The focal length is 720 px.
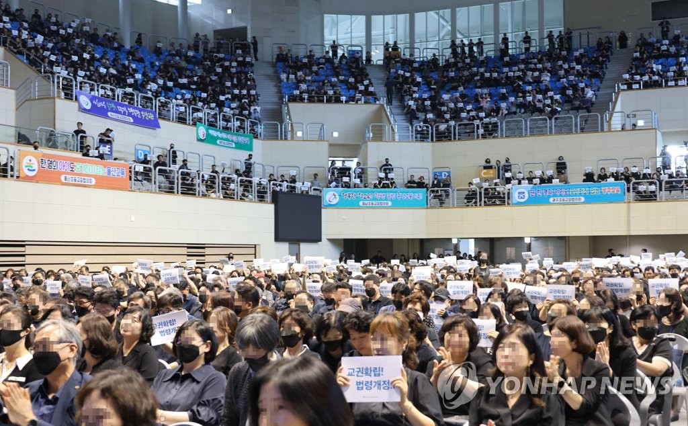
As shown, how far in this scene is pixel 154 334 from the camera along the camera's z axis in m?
6.90

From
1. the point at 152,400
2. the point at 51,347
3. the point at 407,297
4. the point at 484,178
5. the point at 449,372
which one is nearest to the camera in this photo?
the point at 152,400

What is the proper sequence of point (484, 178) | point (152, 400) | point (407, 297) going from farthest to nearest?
point (484, 178) → point (407, 297) → point (152, 400)

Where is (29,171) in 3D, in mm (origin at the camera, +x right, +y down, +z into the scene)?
(-9451, -1261, 21641)

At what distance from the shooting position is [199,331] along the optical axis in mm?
5172

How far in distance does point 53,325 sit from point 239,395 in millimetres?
1274

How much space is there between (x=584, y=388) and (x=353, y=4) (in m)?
45.9

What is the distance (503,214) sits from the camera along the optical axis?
32.2 meters

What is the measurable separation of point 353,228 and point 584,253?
10.8 metres

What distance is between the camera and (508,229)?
32.2 meters

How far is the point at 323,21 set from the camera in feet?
156

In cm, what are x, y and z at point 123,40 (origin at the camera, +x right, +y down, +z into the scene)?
(-1152, -900, 3762)

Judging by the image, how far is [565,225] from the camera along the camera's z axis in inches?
1247

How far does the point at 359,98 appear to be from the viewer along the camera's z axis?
3778 centimetres

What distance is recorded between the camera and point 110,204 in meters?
24.1

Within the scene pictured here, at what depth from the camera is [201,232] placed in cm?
2773

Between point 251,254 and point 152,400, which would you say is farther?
point 251,254

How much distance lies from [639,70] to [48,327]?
125ft

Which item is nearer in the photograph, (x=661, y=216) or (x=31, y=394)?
(x=31, y=394)

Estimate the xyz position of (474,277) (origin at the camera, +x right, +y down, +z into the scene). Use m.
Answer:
(2.73, 1.35, 15.12)

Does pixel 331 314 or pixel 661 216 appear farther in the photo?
pixel 661 216

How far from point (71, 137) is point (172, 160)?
4.84 metres

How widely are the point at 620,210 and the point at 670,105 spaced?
28.4 ft
